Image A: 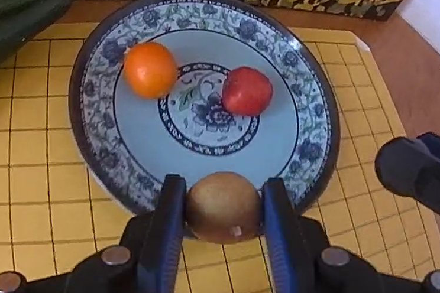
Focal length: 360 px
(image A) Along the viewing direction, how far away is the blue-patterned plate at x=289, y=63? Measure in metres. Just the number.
0.267
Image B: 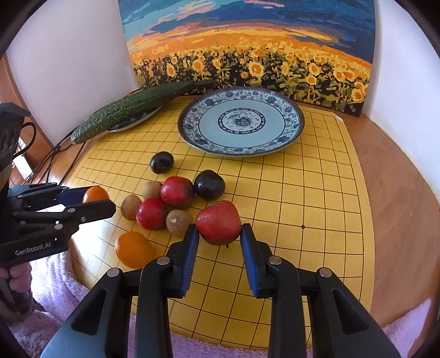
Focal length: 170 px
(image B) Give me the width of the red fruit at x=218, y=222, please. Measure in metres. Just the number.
0.029
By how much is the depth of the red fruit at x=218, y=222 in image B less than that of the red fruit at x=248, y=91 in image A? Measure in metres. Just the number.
0.114
